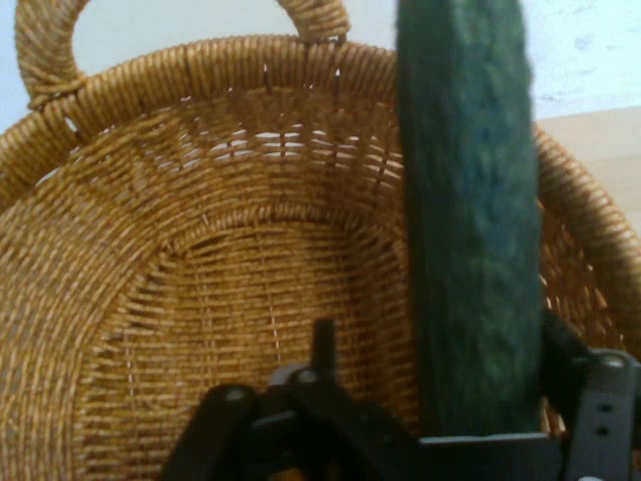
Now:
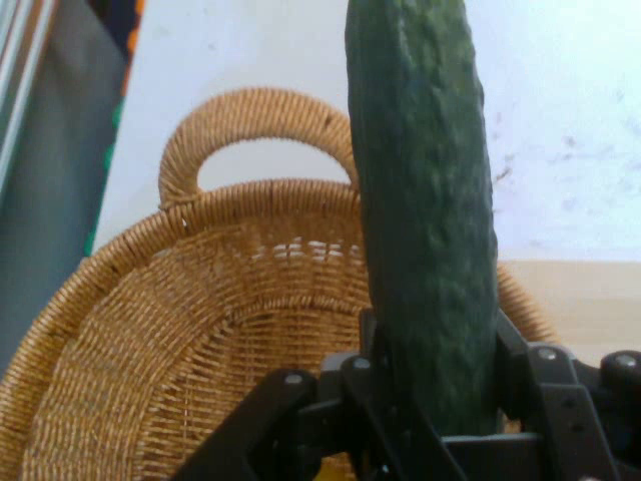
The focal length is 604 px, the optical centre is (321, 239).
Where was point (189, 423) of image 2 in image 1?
[137, 391]
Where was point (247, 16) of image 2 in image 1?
out of view
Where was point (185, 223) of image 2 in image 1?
[73, 126]
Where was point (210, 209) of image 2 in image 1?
[104, 100]
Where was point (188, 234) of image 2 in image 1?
[82, 142]
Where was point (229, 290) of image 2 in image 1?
[162, 212]
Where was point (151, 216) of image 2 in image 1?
[21, 122]
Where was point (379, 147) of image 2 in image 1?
moved
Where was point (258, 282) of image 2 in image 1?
[199, 196]
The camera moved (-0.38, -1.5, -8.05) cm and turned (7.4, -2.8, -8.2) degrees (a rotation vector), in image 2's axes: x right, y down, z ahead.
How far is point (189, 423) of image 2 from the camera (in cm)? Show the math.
Same point in image 1: (137, 391)
Lens distortion: small
Without the rotation = (137, 391) rotated by (-7.4, 2.8, 8.2) degrees = (136, 447)
Shift in x = 136 − 189 = -53 px
Pixels from centre = 136 − 321 = -185 px
Depth = (focal length × move right − pixels from centre × move ahead) / shift = (604 × (-0.38) − (-185) × (-8.05)) / (-53) = (-229.52 − 1489.25) / (-53) = -1718.77 / (-53) = 32.4 cm
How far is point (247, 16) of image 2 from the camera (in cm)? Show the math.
Same point in image 1: out of view, so can't triangulate
Estimated depth ≈ 43.0 cm
